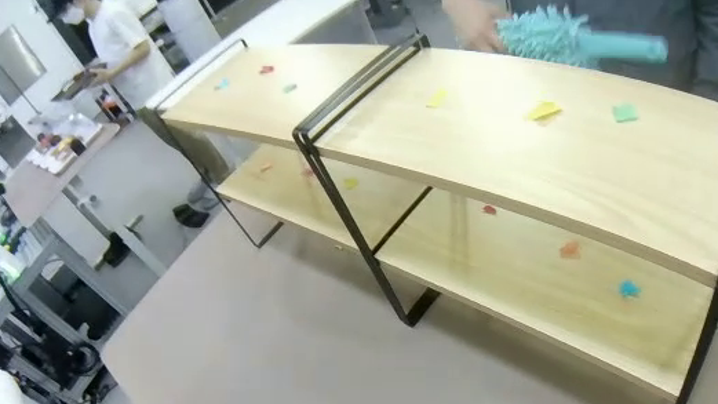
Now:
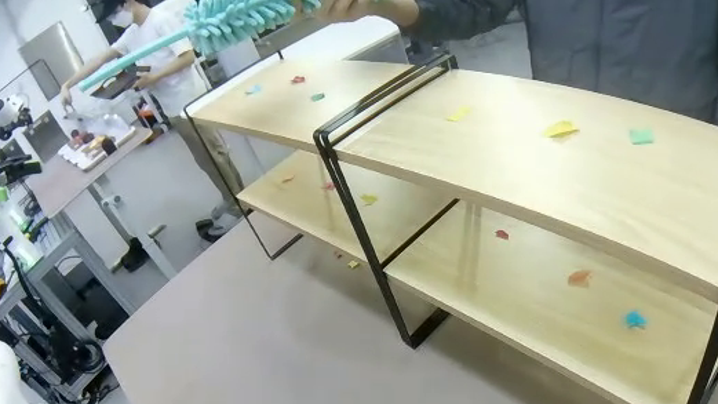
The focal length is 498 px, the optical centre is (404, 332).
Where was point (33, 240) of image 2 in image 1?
[14, 251]
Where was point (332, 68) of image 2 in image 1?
[301, 54]
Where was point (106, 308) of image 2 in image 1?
[95, 307]
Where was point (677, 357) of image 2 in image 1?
[672, 324]
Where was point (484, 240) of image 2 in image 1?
[472, 217]
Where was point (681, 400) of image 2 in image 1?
[681, 367]
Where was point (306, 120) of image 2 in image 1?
[282, 115]
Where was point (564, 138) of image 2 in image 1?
[547, 120]
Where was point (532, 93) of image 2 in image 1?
[510, 70]
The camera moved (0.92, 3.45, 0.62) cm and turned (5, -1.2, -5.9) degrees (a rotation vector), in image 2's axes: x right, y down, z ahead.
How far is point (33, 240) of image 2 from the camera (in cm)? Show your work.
In image 1: (14, 251)
Lens distortion: too large to triangulate
Estimated depth ≈ 193.5 cm
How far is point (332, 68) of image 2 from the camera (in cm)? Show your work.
In image 1: (301, 54)
Lens distortion: too large to triangulate
Estimated depth ≈ 65.5 cm
